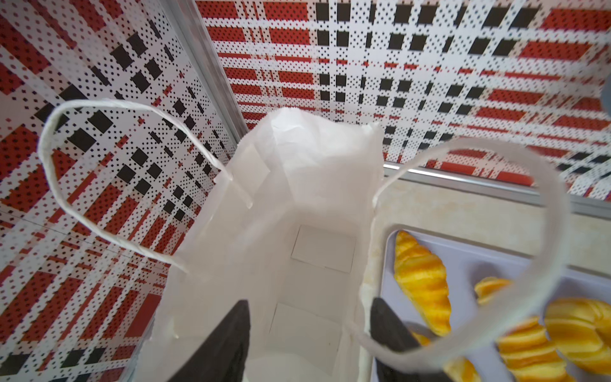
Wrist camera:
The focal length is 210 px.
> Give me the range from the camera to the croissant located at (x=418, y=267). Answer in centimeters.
I'd say 33.2 centimeters.
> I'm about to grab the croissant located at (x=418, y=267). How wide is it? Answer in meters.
0.072 meters
